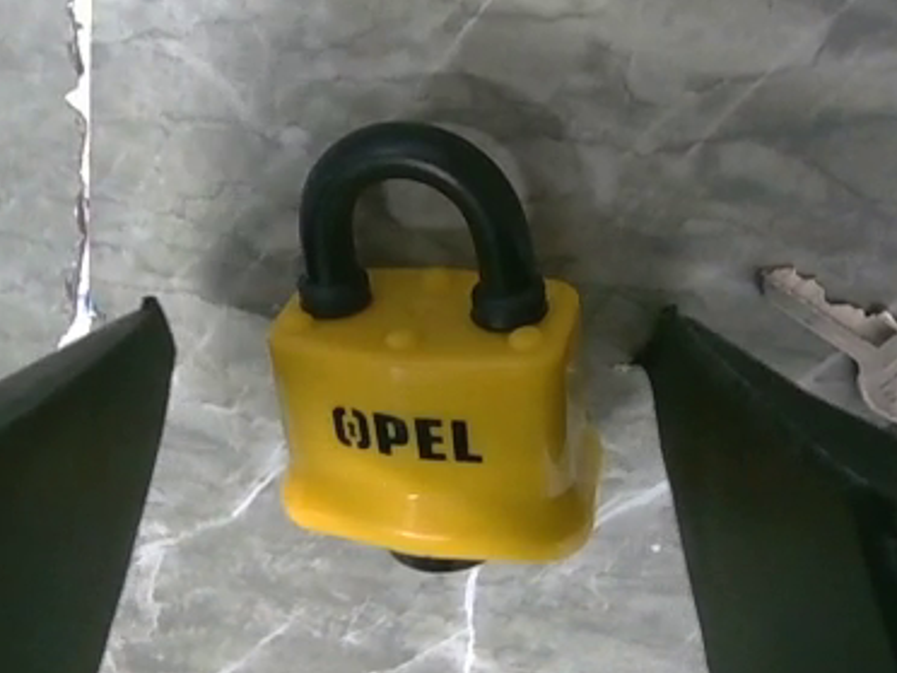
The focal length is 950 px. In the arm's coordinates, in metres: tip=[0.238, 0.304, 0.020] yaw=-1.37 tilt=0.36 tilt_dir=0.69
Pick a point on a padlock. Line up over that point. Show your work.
Padlock: pixel (442, 440)
Going straight down, the gripper lands at: (407, 329)
Gap right in the picture ≈ 0.010 m
Gap up in the picture ≈ -0.002 m
Picture right, in the arm's axes = (cos(yaw), sin(yaw)) = (cos(-1.37), sin(-1.37)) = (0.199, -0.980)
Picture up, in the arm's axes = (-sin(yaw), cos(yaw)) = (0.980, 0.199)
Move = gap right × picture right + gap up × picture up = 0.010 × (0.199, -0.980) + (-0.002) × (0.980, 0.199) = (0.000, -0.010) m
Target = tip + move = (0.238, 0.304) + (0.000, -0.010) = (0.238, 0.294) m
Distance to move = √(0.000² + (-0.010)²) = 0.010 m
Already lined up (within 0.02 m)? 0.010 < 0.02, so yes
